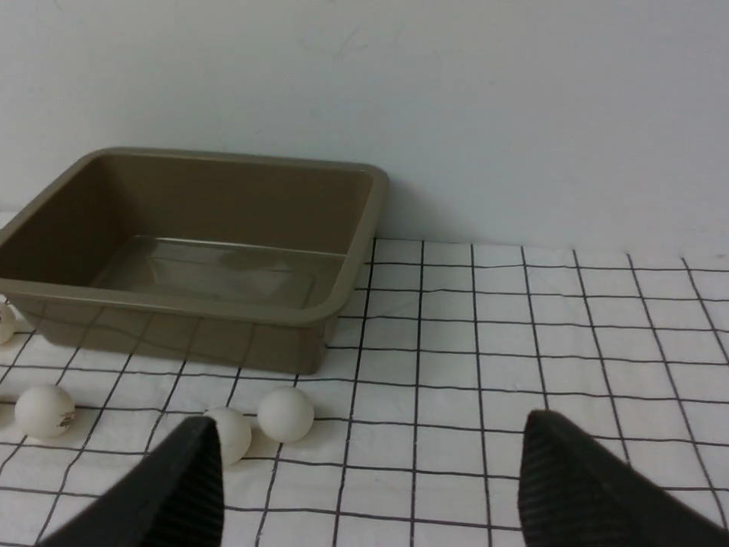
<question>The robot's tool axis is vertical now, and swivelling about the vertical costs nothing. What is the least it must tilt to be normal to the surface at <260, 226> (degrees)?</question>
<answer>85 degrees</answer>
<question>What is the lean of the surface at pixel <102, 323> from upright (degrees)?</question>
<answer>15 degrees</answer>
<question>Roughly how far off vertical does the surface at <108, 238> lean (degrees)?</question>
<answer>15 degrees</answer>
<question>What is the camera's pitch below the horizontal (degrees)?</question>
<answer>37 degrees</answer>
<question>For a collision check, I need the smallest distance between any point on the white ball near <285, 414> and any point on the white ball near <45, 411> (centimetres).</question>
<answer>13.7 centimeters</answer>
